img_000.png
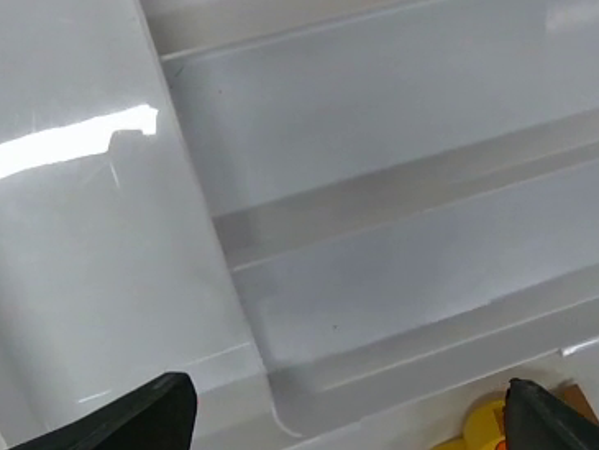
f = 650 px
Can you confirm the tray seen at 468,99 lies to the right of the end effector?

yes

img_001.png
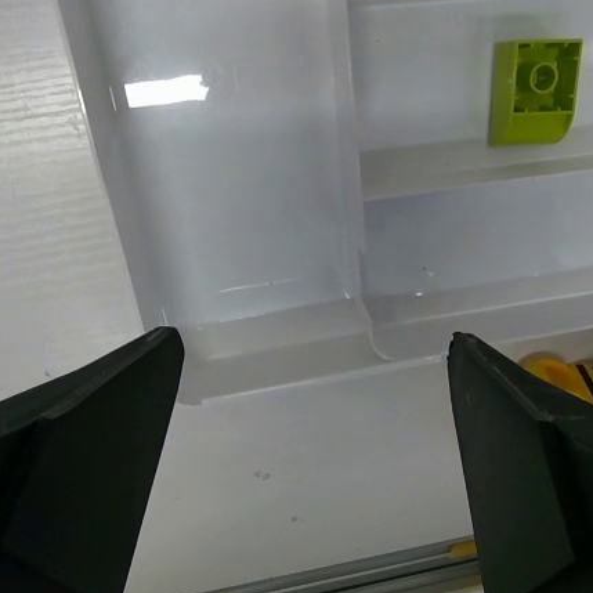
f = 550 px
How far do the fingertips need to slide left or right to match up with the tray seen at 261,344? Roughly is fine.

left: 31 mm

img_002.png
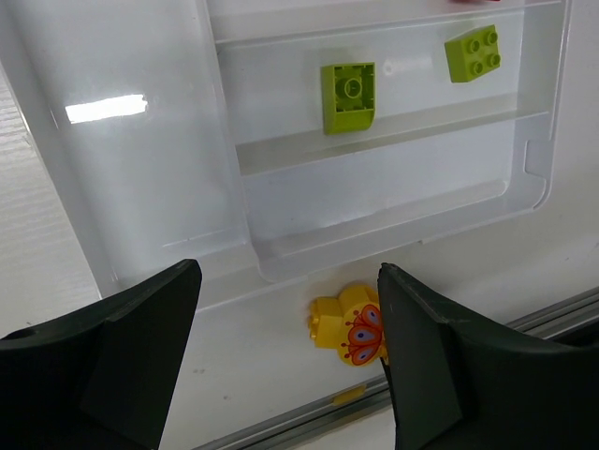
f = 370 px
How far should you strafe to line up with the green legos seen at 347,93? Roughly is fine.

right: 38 mm

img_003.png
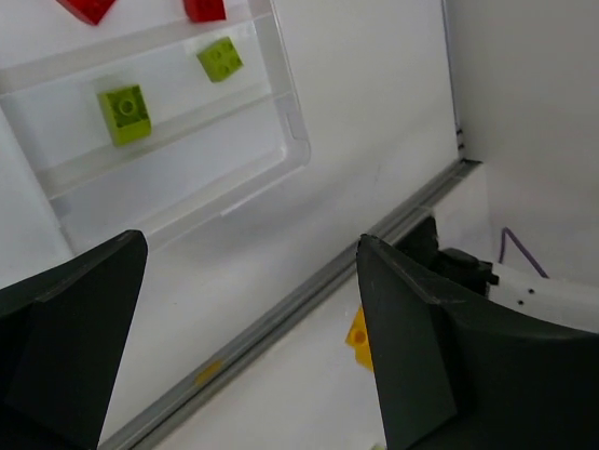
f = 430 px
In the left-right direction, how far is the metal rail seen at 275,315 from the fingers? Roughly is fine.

right: 19 mm

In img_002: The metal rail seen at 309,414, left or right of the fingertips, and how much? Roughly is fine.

right: 16 mm

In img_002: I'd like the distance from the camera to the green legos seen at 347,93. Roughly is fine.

252 mm

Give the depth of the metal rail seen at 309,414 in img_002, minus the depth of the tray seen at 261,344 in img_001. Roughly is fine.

88 mm

